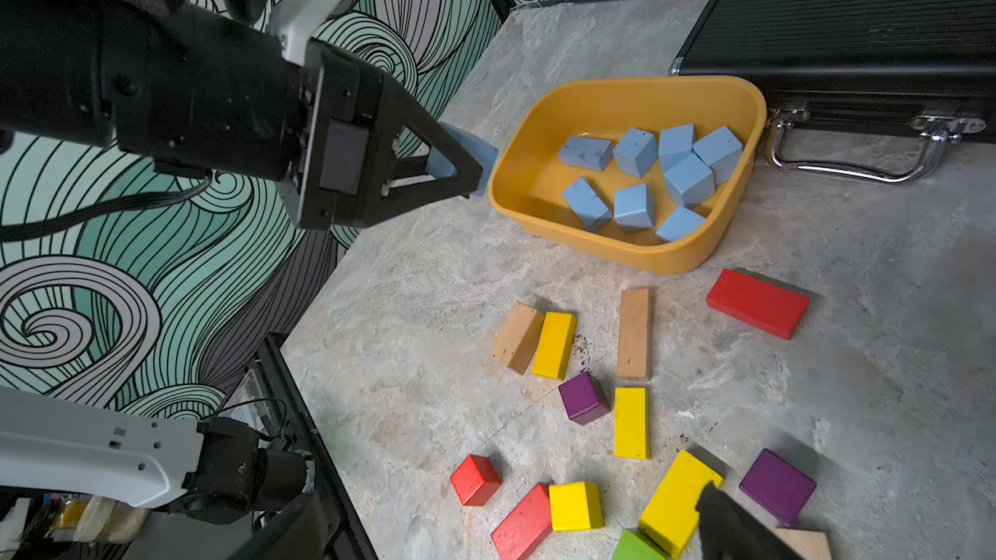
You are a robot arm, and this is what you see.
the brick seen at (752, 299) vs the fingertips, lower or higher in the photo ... higher
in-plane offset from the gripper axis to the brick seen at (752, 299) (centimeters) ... right: 18.8, then down: 4.2
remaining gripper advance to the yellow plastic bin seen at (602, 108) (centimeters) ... 39.7
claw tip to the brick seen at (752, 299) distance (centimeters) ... 27.4
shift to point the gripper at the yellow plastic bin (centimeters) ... right: 10.8, then up: 7.5
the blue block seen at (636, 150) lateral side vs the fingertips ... right
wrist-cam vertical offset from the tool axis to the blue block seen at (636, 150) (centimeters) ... up: 4.2
